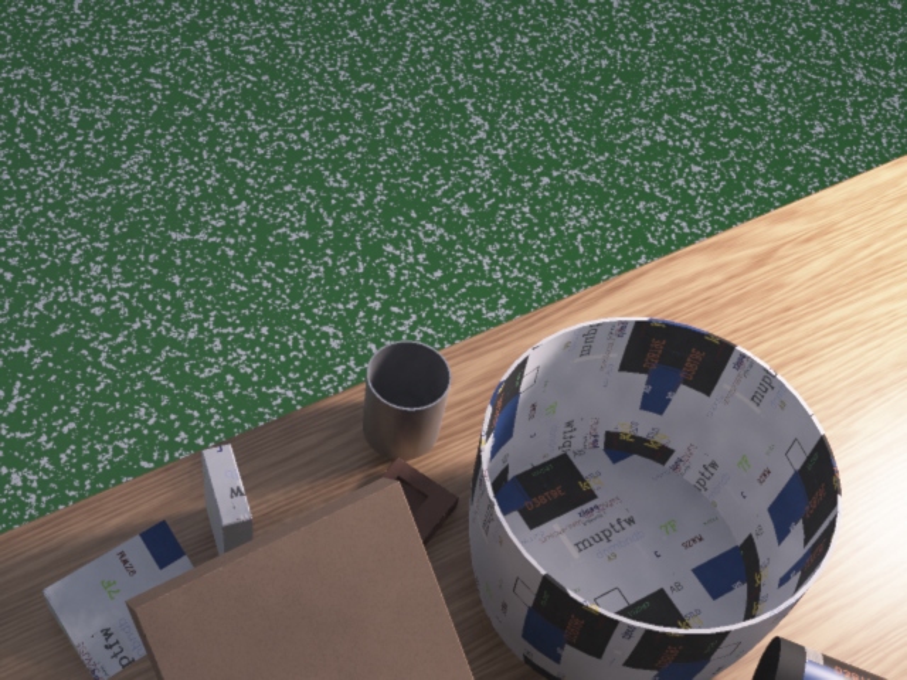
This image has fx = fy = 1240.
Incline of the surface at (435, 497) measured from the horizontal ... 1 degree
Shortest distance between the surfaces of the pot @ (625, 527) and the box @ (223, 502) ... 12.6cm
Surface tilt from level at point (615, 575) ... 0 degrees
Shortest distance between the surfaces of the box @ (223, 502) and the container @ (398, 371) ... 9.7cm
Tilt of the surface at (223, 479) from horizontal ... 0 degrees
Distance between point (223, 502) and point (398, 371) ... 16.8cm
